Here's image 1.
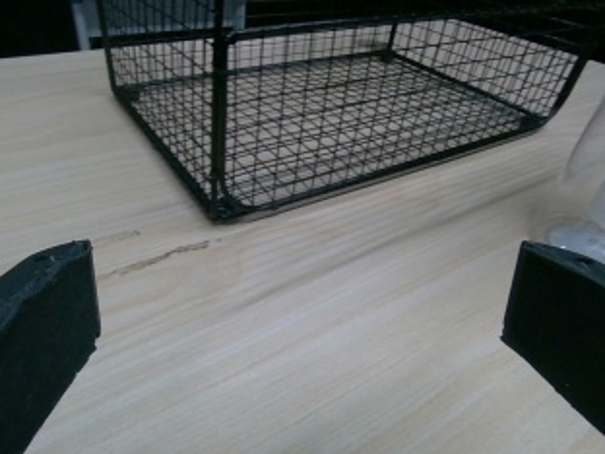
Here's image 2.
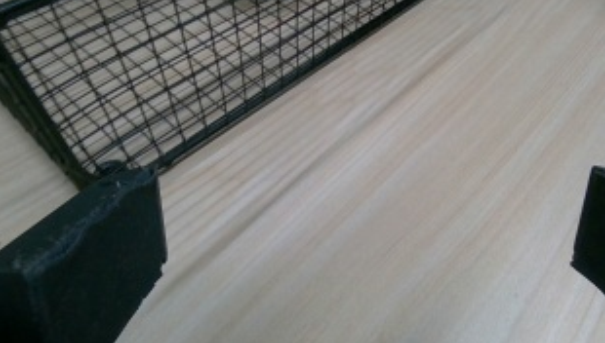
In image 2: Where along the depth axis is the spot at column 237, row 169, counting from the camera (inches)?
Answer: 8.7
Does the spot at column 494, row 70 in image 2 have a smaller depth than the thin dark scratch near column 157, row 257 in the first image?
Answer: no
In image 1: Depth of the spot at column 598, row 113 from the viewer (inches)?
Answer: 8.9
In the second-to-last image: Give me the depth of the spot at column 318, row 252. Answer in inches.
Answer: 9.1
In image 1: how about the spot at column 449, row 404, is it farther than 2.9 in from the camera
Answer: yes
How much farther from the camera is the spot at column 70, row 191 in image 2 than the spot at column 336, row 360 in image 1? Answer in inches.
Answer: 1.1
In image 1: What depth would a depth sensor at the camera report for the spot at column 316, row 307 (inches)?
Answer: 7.9
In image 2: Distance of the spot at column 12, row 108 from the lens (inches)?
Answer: 9.1
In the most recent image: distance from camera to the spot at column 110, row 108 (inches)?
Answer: 9.4
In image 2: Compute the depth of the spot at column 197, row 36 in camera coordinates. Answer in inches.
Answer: 10.9
